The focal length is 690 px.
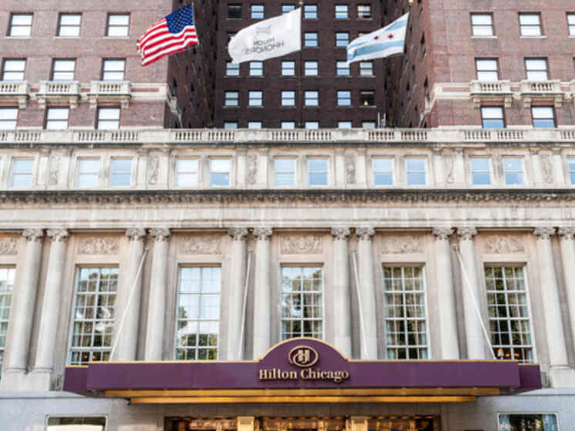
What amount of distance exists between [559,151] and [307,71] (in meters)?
35.8

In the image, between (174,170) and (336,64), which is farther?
(336,64)

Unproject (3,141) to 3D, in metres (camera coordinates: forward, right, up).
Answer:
(40.09, -16.43, 4.30)

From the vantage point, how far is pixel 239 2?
72.6 metres

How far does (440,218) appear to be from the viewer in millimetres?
38434

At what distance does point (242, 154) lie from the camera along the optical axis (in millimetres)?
39905

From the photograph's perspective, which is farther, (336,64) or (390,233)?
(336,64)

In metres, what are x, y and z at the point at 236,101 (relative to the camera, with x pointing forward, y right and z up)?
(69.45, -5.18, 11.65)

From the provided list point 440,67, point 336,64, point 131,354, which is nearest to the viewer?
point 131,354

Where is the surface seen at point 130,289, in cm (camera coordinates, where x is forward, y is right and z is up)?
(3742, -840, -392)

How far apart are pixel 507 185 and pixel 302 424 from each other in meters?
17.5

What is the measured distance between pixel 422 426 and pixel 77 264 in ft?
67.6

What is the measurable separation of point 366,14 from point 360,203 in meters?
39.5

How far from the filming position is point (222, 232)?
127 feet

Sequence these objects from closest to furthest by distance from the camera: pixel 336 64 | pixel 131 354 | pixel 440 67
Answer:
pixel 131 354
pixel 440 67
pixel 336 64

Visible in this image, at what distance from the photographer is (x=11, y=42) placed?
4372 centimetres

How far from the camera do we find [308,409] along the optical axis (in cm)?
3632

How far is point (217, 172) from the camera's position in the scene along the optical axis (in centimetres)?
3982

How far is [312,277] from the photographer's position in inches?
1516

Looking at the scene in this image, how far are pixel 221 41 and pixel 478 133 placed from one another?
37962 mm

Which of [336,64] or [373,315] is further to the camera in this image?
[336,64]

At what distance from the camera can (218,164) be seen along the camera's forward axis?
131 ft

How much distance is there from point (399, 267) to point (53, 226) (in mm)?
19325
